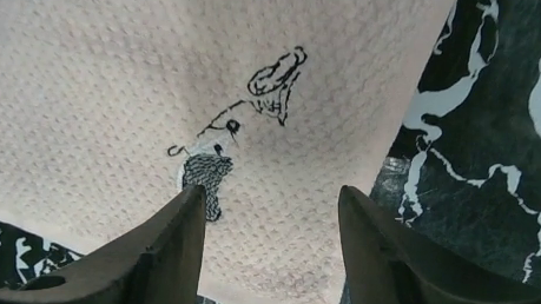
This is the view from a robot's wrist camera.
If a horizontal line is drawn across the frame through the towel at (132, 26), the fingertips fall below it.
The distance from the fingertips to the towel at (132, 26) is 8 centimeters.
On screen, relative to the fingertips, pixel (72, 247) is lower.
